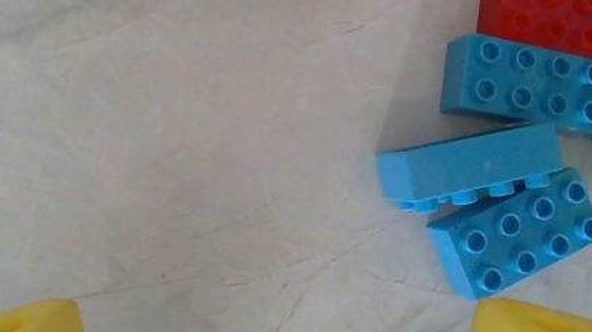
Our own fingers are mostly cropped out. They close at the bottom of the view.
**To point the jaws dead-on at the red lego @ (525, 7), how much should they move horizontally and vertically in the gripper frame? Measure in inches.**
Lining the jaws up with the red lego @ (525, 7) requires a translation of 4.2 inches right and 0.4 inches up.

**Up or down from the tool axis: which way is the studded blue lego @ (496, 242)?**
For pointing at the studded blue lego @ (496, 242), the required vertical shift in gripper coordinates is down.

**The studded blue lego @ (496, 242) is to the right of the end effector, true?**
yes

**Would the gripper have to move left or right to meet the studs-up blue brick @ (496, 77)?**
Measured against the claw, the studs-up blue brick @ (496, 77) lies right.

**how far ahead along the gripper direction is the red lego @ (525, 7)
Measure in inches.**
Along the tool axis, the red lego @ (525, 7) sits beyond the tool tip by 6.4 inches.

